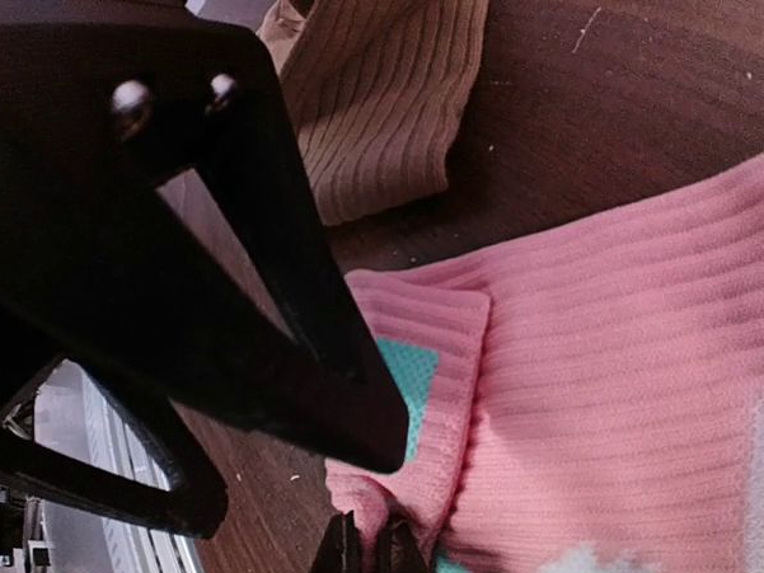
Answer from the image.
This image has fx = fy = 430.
> Does the pink sock at column 612, row 369 come before or after the image centre in a right-to-left scan?
before
> If this photo were flipped left-to-right, would the pink sock at column 612, row 369 be to the right or left of the tan sock at column 384, row 103?
left
